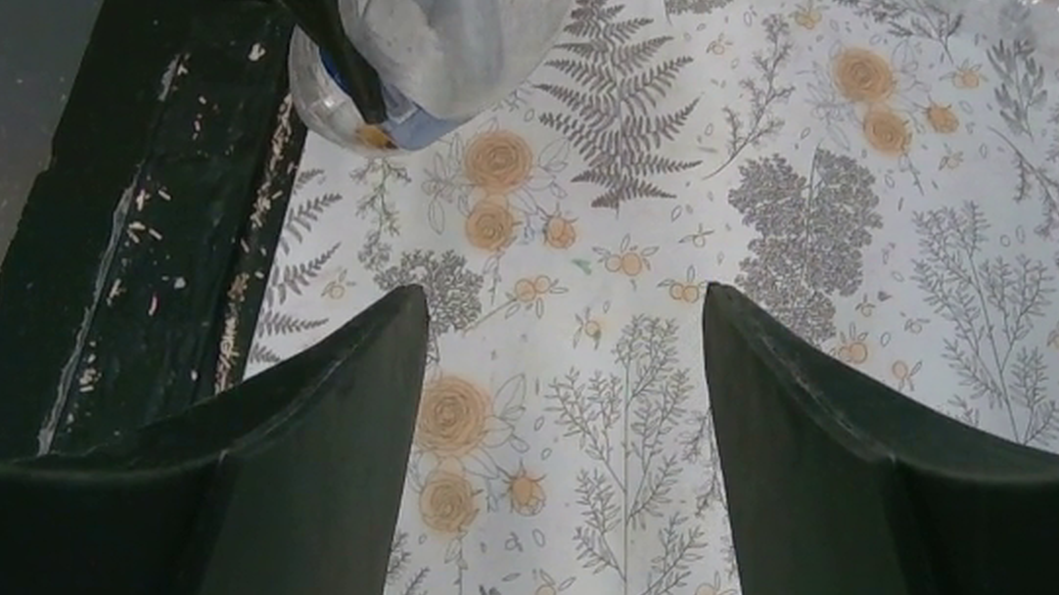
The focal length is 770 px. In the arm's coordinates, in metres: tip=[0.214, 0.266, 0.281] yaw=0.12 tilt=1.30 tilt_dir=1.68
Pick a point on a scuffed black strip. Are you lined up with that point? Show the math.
Scuffed black strip: pixel (94, 343)
Going straight down, the gripper lands at: (533, 458)
Gap right in the picture ≈ -0.232 m
Gap up in the picture ≈ 0.053 m
Picture right, in the arm's axes = (cos(yaw), sin(yaw)) = (cos(0.12), sin(0.12)) = (0.993, 0.120)
Picture up, in the arm's axes = (-sin(yaw), cos(yaw)) = (-0.120, 0.993)
Move = gap right · picture right + gap up · picture up = -0.232 · (0.993, 0.120) + 0.053 · (-0.120, 0.993) = (-0.237, 0.025) m
Target = tip + move = (0.214, 0.266) + (-0.237, 0.025) = (-0.023, 0.291) m
Length of the move = √((-0.237)² + 0.025²) = 0.238 m
Lined up (within 0.02 m)? 0.238 ≥ 0.02, so no
